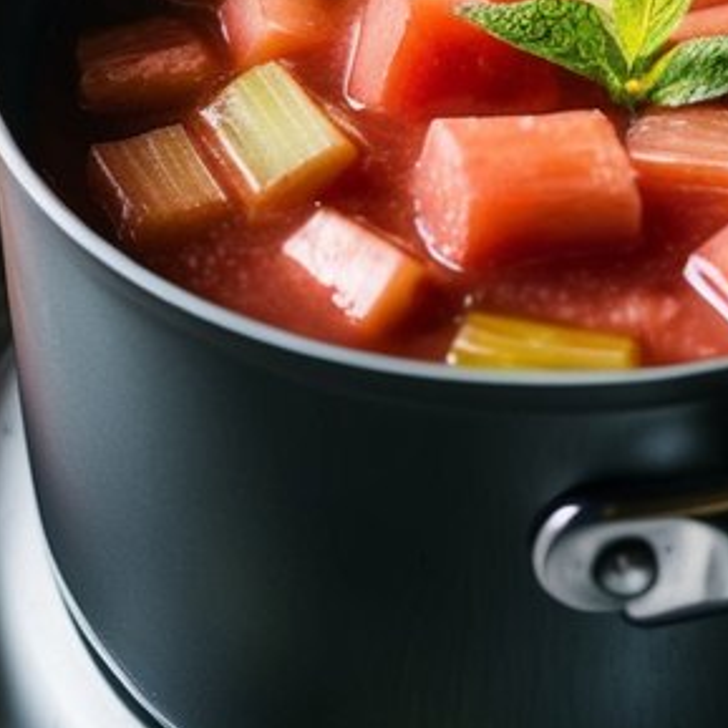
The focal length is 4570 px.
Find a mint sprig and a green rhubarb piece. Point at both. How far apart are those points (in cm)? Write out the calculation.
Mint sprig: pixel (648, 26), depth ≈ 61.6 cm
Green rhubarb piece: pixel (540, 343), depth ≈ 58.2 cm
Difference across the image ≈ 4.3 cm
Depth difference = 61.6 − 58.2 = 3.4 cm
Total distance = √(difference across the image² + depth difference²) = √(4.3² + 3.4²) = 5.5 cm
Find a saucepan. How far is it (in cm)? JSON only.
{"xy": [613, 500], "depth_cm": 54.8}
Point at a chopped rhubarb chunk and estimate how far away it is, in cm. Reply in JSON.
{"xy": [525, 187], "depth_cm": 59.5}
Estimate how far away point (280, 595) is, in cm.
57.7
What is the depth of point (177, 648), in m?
0.600
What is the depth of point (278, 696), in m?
0.591
